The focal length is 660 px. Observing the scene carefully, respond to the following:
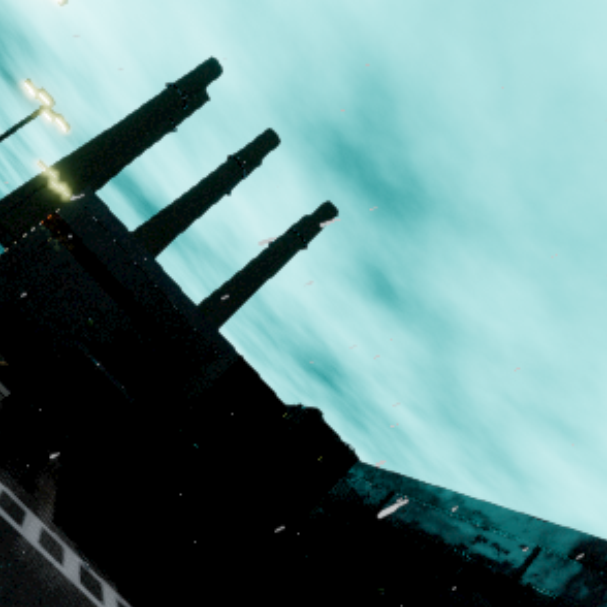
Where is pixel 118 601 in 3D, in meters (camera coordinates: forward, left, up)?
(17.74, 4.98, -8.15)

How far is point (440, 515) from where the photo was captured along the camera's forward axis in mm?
27900

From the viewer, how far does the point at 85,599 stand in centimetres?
1515

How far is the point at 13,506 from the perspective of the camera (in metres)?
16.7

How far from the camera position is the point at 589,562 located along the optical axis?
19727 millimetres

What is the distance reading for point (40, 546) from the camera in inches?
619

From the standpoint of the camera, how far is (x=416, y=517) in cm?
2914

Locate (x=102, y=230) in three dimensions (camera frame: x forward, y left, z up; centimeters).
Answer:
(3996, 1192, 420)

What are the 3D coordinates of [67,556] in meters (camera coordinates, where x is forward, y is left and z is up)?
(17.12, 6.12, -6.64)

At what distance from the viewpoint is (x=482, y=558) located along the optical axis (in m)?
23.7

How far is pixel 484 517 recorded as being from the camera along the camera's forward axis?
2528 centimetres

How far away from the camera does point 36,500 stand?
64.7 ft
